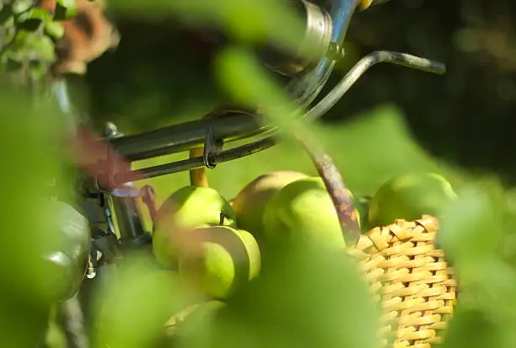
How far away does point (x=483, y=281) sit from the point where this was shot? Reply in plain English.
Point (x=483, y=281) is at a depth of 75 centimeters.
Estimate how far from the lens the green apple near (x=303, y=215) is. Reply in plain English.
The depth of the green apple near (x=303, y=215) is 100 centimeters.
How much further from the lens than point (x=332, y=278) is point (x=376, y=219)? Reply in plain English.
The front-to-back separation from point (x=332, y=278) back to point (x=376, y=219) is 70 centimeters.
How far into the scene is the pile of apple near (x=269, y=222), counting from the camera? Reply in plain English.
In camera coordinates, the pile of apple near (x=269, y=222) has a depth of 110 centimeters.
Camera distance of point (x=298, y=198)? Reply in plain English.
In camera coordinates, point (x=298, y=198) has a depth of 108 centimeters.
